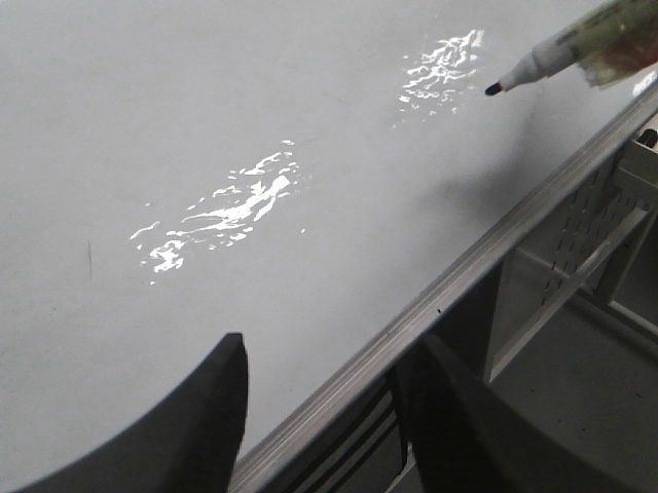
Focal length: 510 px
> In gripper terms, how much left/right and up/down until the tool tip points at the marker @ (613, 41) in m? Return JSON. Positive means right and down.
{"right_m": 0.120, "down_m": -0.069}
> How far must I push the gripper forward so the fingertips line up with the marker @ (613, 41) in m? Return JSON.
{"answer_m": 0.127}
